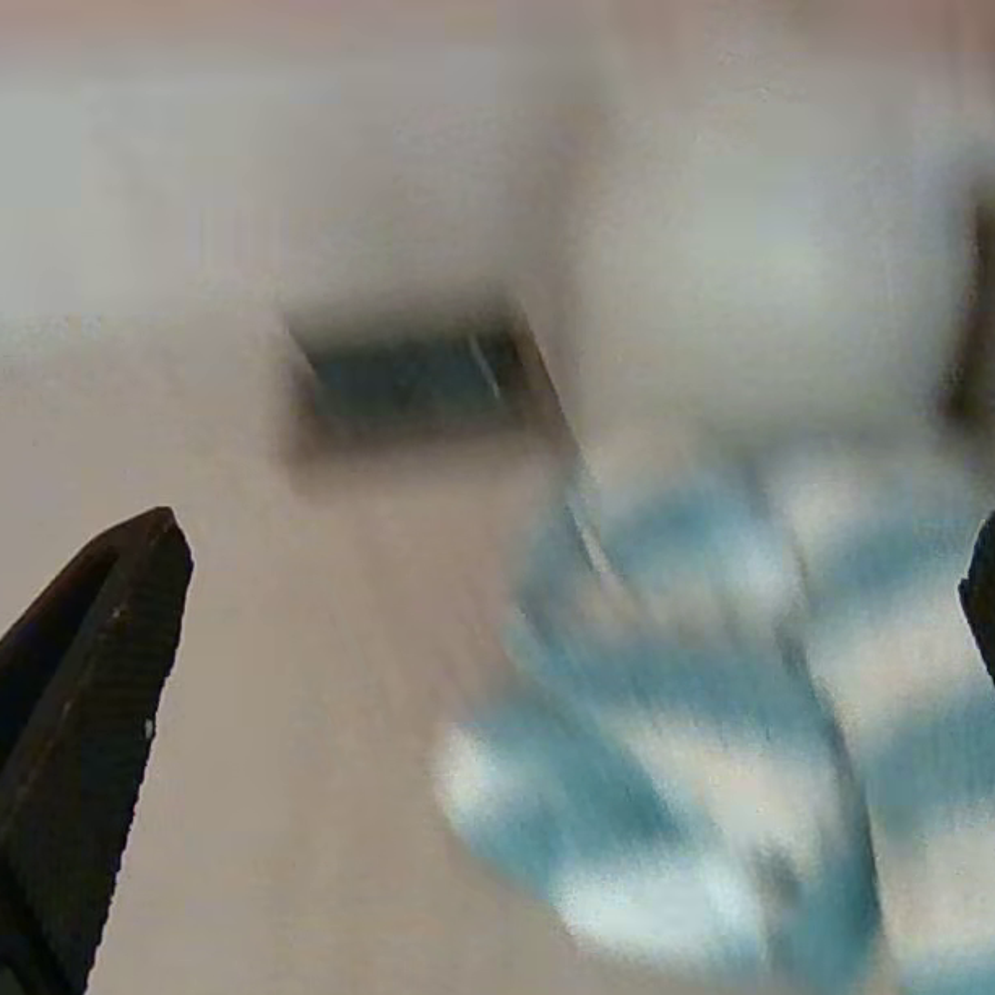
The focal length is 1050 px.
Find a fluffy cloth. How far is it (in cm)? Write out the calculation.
Pixel: (737, 776)
Endpoints: (713, 977), (885, 459)
Apparent size = √((885 - 713)² + (977 - 459)²) = 546 px
Physical size ≈ 16.2 cm
Distance from the camera = focal length × physical size / apparent size = 1050 × 16.2 / 546 = 31.2 cm
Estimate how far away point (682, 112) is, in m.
0.327
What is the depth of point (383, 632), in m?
0.430
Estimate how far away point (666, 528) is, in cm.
32.4
